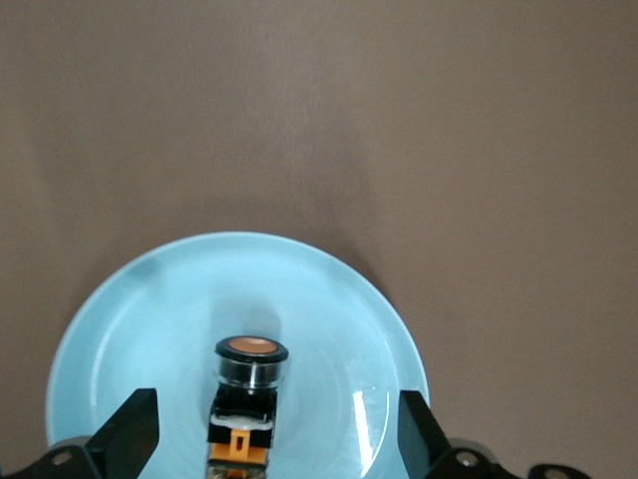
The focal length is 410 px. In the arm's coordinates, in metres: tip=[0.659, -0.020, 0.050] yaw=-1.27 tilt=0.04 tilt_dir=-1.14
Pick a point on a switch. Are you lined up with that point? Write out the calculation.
Switch: at (243, 414)
Where the gripper would land: (279, 386)
Gap right in the image: about -0.017 m
Gap up in the image: about -0.010 m
Image right, in the arm's axes = (cos(yaw), sin(yaw)) = (cos(-1.27), sin(-1.27)) = (0.296, -0.955)
Image up, in the arm's axes = (-sin(yaw), cos(yaw)) = (0.955, 0.296)
Move = gap right * image right + gap up * image up = -0.017 * (0.296, -0.955) + (-0.010) * (0.955, 0.296) = (-0.015, 0.013) m
Target = tip + move = (0.659, -0.020) + (-0.015, 0.013) = (0.644, -0.007) m
Length of the move = sqrt((-0.015)^2 + 0.013^2) = 0.01985 m
Lined up (within 0.02 m)? 0.01985 < 0.02, so yes
